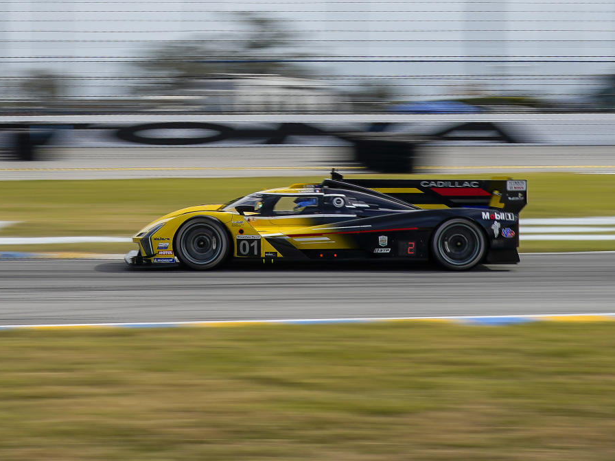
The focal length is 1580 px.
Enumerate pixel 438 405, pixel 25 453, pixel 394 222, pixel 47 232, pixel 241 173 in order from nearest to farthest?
pixel 25 453
pixel 438 405
pixel 394 222
pixel 47 232
pixel 241 173

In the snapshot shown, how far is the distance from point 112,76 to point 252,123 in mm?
4575

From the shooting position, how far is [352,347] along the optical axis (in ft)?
33.4

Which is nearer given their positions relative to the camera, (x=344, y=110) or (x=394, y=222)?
(x=394, y=222)

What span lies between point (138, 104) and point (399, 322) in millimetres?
28737

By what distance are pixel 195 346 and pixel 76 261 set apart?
8.50 meters

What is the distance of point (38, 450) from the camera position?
22.3ft

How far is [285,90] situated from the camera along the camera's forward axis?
4003 cm

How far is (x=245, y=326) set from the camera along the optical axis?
449 inches

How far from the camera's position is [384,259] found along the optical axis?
16.4 m

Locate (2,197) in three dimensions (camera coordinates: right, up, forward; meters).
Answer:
(-5.86, 0.64, 30.31)

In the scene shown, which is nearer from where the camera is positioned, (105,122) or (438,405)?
(438,405)

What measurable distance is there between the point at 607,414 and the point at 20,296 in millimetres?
7597

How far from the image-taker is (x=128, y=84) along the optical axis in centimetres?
4062

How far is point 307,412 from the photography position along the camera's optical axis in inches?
304

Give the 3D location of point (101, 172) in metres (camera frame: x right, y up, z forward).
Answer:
(-4.73, 1.33, 36.18)

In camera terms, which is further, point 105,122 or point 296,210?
point 105,122

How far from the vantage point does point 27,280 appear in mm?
15718

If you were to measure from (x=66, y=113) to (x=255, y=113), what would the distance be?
4.67 metres

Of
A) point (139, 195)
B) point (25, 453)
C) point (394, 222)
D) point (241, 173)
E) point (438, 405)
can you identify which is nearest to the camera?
point (25, 453)

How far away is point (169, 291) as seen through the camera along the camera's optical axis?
1438cm

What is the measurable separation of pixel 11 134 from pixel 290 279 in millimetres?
23491

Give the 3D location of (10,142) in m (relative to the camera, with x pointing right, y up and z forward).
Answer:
(-7.12, 2.11, 37.85)
